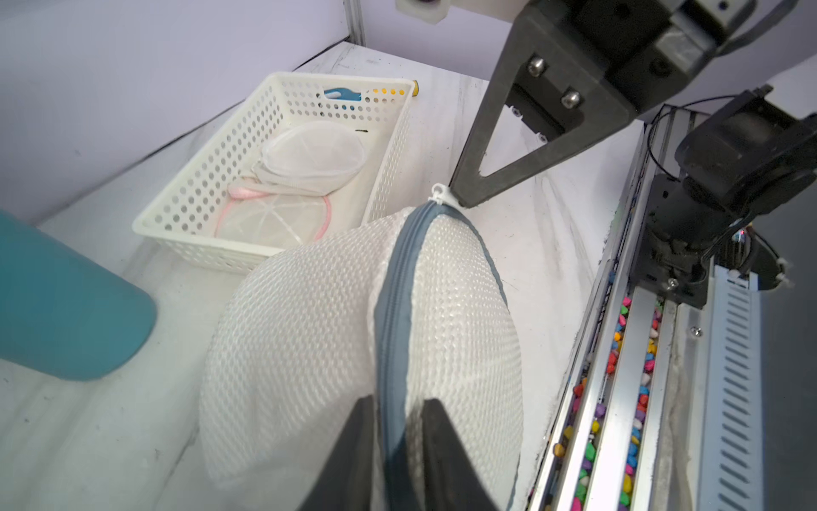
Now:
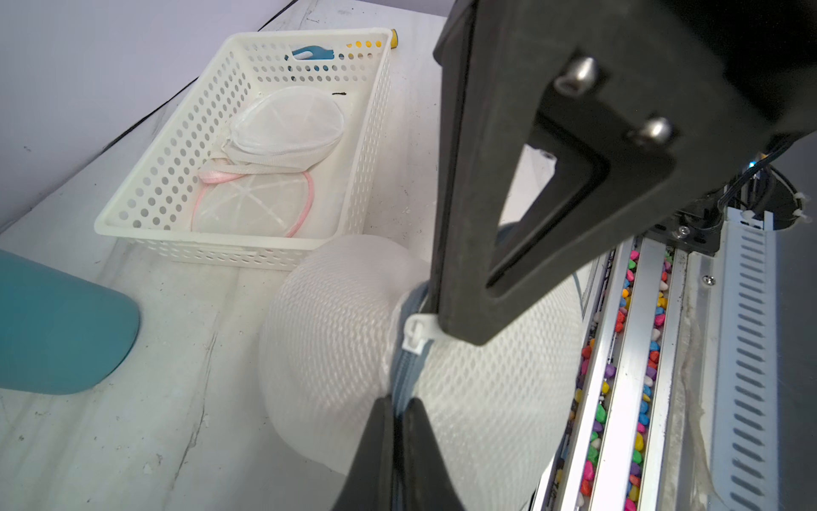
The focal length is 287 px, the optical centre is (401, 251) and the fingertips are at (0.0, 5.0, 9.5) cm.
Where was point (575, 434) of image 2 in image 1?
[564, 471]
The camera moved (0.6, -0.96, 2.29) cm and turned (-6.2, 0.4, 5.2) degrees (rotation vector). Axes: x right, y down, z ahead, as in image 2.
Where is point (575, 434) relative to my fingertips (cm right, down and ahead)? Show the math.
Match in image 1: (564, 471)
Lens distortion: small, but non-square pixels can throw off triangulation
Depth ≈ 24.4 cm
Right of the camera ≈ 14.8 cm
Down from the camera ≈ 14.6 cm
From the fingertips = (right, down, depth) - fingertips = (14.8, 14.6, 24.4) - (0.0, 5.0, 9.5) = (14.8, 9.6, 14.9) cm
If I closed now, would that point be between the fingertips? no
